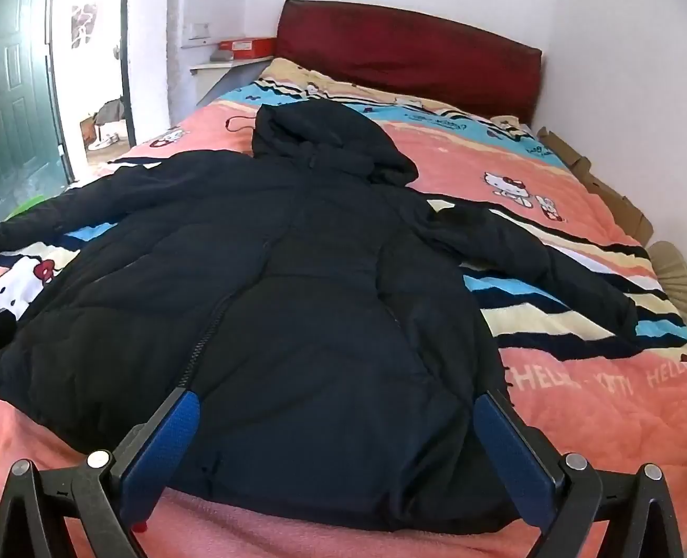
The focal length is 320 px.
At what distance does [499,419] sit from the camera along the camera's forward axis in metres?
0.08

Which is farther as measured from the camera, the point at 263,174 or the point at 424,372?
the point at 263,174

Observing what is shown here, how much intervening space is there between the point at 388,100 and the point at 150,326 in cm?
153.7

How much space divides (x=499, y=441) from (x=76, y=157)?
2.60 m

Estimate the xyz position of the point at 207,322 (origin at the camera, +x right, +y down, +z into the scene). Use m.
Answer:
(-0.113, 0.035, 0.249)

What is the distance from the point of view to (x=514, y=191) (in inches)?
31.56

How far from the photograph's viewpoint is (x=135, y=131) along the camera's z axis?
129.1 cm

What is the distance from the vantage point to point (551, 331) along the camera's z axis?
354 millimetres

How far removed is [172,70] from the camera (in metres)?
1.12

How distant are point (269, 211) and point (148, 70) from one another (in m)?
1.33

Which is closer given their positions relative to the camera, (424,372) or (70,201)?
(424,372)

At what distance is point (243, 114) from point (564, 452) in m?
1.22

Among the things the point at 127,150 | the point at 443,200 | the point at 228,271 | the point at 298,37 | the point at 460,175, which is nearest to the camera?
the point at 228,271

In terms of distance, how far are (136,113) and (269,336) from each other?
5.396 feet

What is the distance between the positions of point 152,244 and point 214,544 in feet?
1.11

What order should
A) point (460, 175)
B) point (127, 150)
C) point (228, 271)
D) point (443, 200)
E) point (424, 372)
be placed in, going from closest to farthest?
point (424, 372), point (228, 271), point (443, 200), point (460, 175), point (127, 150)

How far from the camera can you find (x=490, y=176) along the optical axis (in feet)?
2.77

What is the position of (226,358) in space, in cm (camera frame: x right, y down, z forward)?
(-8.3, 5.6, 21.5)

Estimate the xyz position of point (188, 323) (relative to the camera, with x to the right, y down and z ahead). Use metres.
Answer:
(-0.129, 0.036, 0.247)

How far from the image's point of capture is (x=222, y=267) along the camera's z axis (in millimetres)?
332

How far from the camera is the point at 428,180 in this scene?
29.05 inches

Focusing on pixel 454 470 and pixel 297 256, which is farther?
pixel 297 256

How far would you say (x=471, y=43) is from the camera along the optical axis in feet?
4.23
